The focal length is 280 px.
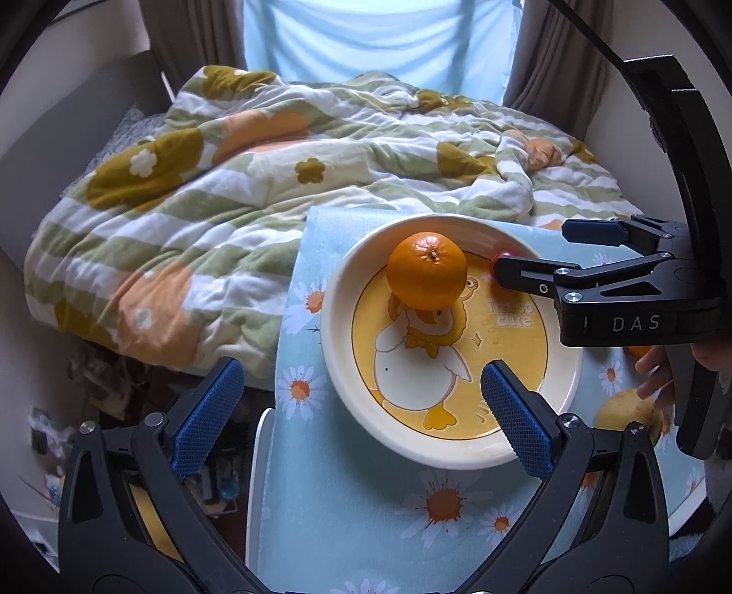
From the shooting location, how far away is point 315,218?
11.00 inches

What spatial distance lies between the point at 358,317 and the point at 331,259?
0.067 m

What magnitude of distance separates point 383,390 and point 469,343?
7.5cm

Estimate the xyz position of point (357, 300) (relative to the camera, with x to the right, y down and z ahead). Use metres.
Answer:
(-0.005, 0.016, 0.214)

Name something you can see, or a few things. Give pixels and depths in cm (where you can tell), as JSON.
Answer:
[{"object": "tomato", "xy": [502, 254]}, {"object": "orange", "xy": [427, 271], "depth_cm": 18.2}, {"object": "yellow pear", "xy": [627, 411]}]

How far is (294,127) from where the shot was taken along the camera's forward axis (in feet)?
2.143

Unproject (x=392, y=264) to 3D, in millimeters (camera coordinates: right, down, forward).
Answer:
(20, -10, 197)

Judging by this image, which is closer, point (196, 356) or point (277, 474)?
point (277, 474)

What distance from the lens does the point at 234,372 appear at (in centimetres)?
10.0

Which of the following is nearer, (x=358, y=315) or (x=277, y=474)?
(x=277, y=474)

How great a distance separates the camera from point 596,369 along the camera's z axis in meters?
0.187

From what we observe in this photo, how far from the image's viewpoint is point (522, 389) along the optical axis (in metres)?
0.083

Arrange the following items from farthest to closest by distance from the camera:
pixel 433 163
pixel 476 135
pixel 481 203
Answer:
pixel 476 135
pixel 433 163
pixel 481 203

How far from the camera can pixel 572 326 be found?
0.284 feet

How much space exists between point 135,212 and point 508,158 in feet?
3.024

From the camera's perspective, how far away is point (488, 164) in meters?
0.648

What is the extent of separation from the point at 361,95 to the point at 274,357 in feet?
2.666

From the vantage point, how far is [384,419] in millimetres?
156
